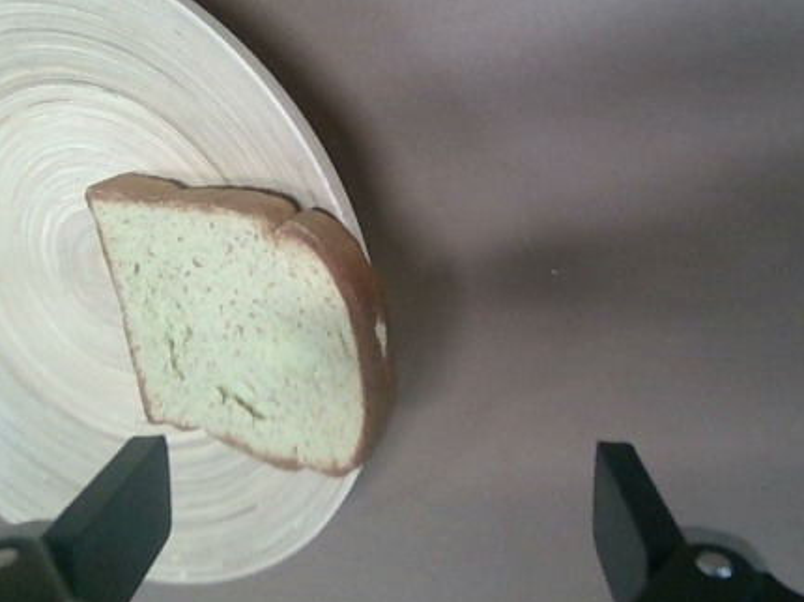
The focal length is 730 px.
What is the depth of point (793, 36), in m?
0.230
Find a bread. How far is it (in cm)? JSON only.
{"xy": [251, 296], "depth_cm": 27.3}
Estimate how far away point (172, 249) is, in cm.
29.1
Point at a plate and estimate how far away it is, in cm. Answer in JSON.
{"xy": [14, 71], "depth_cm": 31.0}
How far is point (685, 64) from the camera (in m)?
0.243
